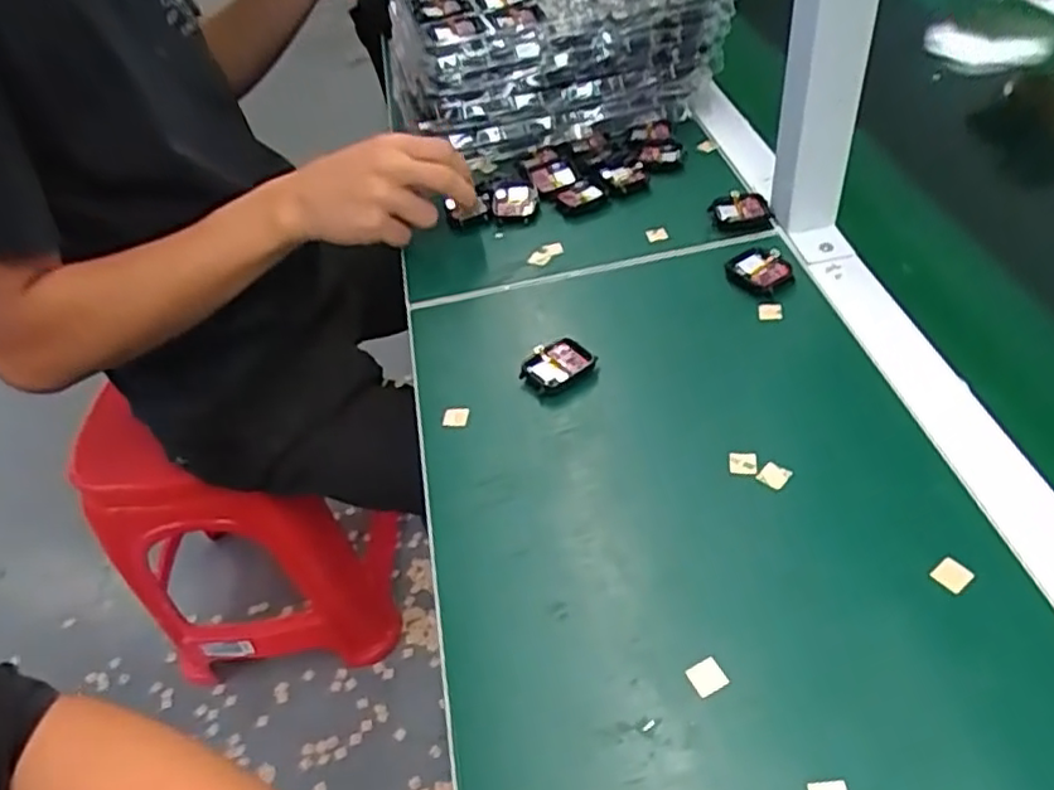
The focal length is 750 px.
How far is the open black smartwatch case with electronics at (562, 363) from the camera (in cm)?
50.9
